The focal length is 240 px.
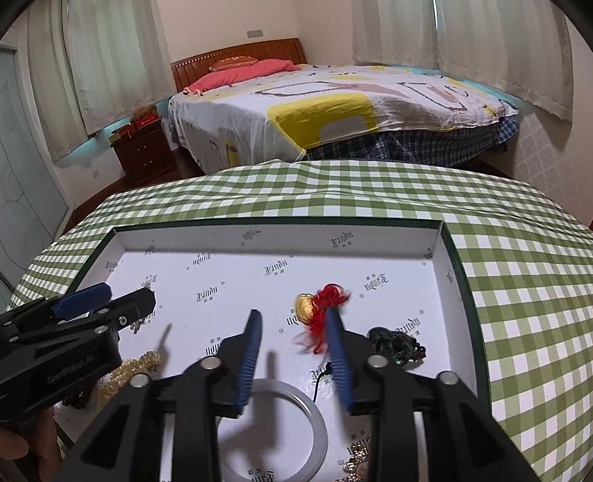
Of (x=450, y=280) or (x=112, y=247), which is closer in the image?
(x=450, y=280)

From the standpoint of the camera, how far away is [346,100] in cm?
39.4

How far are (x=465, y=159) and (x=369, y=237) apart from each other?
865 millimetres

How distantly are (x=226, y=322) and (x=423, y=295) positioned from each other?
141 millimetres

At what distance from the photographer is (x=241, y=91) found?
669mm

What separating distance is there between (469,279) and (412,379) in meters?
0.13

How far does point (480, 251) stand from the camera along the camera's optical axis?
17.1 centimetres

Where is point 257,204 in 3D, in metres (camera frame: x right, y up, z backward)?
(-0.040, 0.037, -0.244)

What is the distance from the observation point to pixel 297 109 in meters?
0.37

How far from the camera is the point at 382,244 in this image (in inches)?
6.98

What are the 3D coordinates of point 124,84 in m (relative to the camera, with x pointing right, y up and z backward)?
(-1.487, 1.413, -1.386)

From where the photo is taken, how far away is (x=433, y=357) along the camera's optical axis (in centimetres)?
11.9

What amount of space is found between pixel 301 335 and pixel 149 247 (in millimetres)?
193

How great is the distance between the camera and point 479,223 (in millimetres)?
189

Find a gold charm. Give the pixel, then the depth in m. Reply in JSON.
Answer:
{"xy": [320, 306], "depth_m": 0.151}

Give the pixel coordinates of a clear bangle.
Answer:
[276, 433]

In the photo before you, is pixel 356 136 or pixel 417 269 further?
pixel 356 136

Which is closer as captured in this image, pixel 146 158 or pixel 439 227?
pixel 439 227

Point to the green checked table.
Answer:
(518, 282)

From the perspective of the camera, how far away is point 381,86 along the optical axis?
22.50 inches
